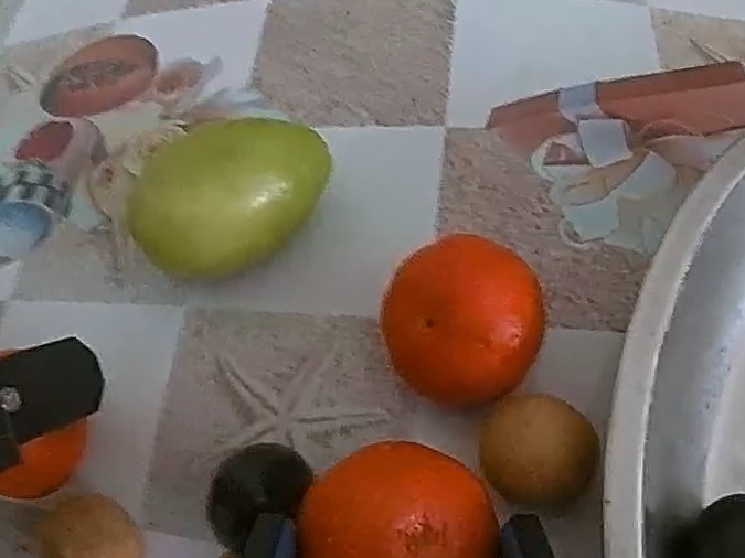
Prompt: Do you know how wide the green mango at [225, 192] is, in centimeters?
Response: 5.3 centimeters

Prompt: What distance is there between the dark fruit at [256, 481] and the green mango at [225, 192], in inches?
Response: 2.7 inches

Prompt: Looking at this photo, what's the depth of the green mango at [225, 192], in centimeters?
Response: 15.5 centimeters

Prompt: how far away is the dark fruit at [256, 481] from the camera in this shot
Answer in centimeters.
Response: 14.0 centimeters

